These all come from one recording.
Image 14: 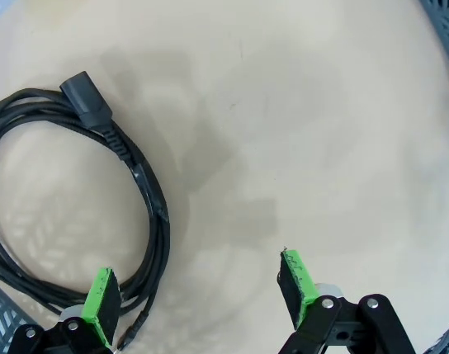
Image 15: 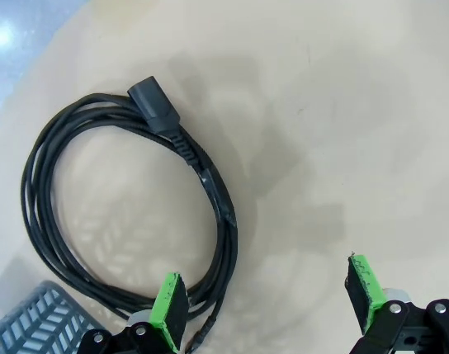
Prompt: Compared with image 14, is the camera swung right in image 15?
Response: No

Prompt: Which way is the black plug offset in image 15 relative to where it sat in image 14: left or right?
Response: Right

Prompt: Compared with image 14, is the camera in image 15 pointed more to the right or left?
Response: Left

